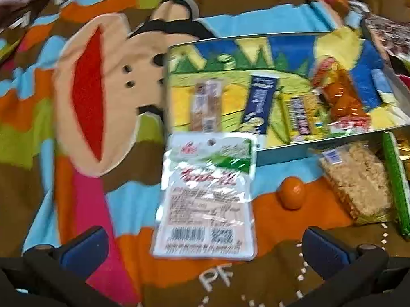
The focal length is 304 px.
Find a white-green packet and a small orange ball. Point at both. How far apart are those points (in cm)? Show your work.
White-green packet: at (206, 194), depth ~ 32.4 cm
Small orange ball: at (292, 192), depth ~ 30.4 cm
Offset in the image plane ~ 8.9 cm
Depth offset = 32.4 - 30.4 = 2.0 cm
Straight-line distance = sqrt(offset in the image plane**2 + depth offset**2) = sqrt(8.9**2 + 2.0**2) = 9.1 cm
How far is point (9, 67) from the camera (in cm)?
49.5
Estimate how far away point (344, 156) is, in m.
0.327
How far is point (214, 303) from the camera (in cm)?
21.3
